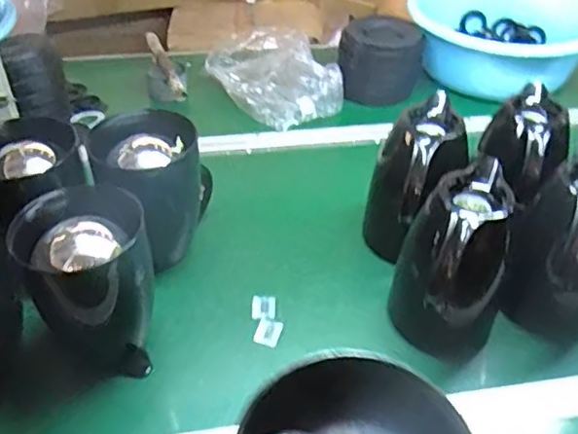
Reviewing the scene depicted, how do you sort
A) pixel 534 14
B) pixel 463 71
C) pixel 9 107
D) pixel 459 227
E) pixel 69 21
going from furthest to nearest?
pixel 69 21
pixel 534 14
pixel 463 71
pixel 9 107
pixel 459 227

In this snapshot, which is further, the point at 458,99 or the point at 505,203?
the point at 458,99

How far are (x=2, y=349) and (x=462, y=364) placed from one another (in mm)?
532

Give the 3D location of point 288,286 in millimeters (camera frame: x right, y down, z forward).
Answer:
(-1, 93, 790)

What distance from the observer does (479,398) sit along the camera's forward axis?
2.178 ft

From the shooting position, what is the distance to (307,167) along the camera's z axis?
98.4 cm

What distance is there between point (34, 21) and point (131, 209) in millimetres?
1086

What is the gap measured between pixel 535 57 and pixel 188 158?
0.800m

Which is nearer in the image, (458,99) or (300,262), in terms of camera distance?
(300,262)

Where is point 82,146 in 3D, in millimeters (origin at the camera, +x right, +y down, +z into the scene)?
(-242, -82, 691)

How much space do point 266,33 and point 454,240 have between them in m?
0.777

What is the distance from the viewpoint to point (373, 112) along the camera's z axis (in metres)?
1.176

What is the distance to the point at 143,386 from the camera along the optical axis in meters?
0.672

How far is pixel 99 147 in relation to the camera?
703 mm

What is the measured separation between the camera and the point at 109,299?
2.129ft

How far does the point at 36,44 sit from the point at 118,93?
704mm

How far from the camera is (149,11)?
1689 millimetres

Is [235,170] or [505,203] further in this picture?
[235,170]

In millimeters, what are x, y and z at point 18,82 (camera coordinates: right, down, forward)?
(-422, -210, 921)

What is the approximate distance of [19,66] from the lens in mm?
926

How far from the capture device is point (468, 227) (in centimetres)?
57.8

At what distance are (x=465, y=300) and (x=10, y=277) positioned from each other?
50.5 cm

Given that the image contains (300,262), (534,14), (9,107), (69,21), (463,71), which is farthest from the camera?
(69,21)
